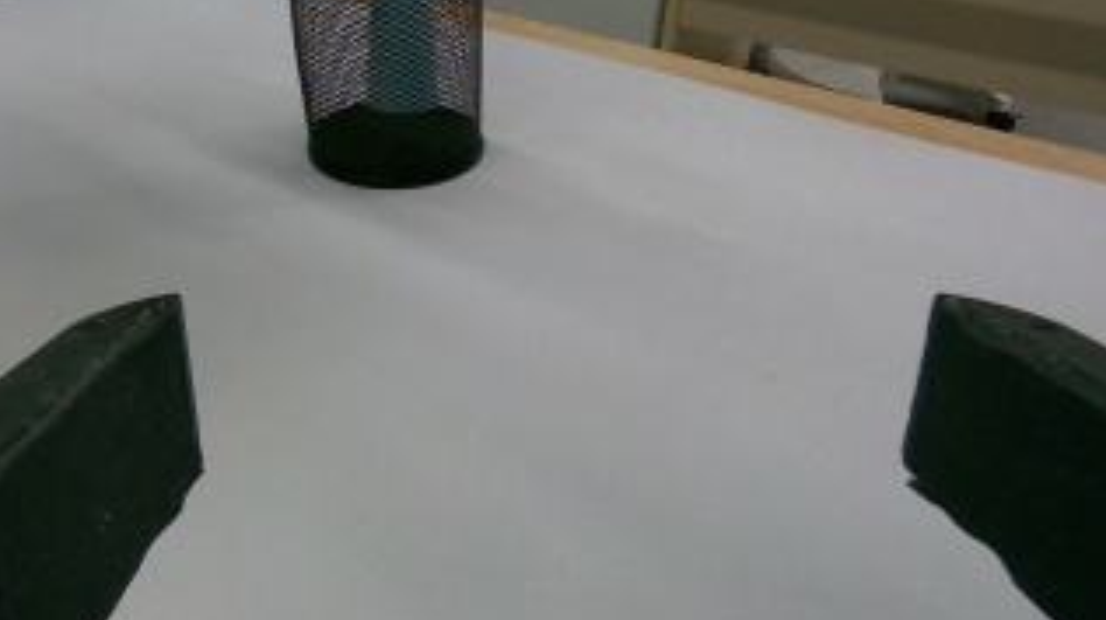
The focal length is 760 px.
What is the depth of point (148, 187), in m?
0.328
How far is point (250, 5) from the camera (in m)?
0.553
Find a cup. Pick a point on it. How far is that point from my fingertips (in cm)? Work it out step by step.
Where the fingertips would meet: pixel (541, 316), depth ≈ 11.2 cm
Cup: pixel (386, 47), depth ≈ 29.9 cm
Forward = object depth - fingertip depth = 29.9 - 11.2 = 18.7 cm
Right of the fingertips ≈ -4.6 cm
Down from the fingertips ≈ -9.5 cm
Total distance = √(forward² + right² + down²) = √(18.7² + (-4.6)² + (-9.5)²) = 21.5 cm
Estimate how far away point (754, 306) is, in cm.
26.8
